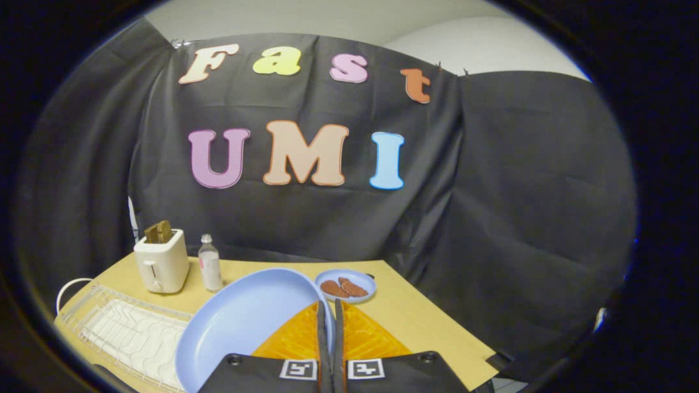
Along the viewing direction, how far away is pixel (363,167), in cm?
Maybe 90.8 centimetres.

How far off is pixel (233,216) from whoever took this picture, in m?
I'd estimate 0.799 metres.

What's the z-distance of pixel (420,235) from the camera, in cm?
Maybe 94.6 centimetres.

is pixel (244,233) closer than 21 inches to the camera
nope

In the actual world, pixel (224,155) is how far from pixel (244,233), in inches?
I get 15.7 inches.

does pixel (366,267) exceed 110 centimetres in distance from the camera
nope

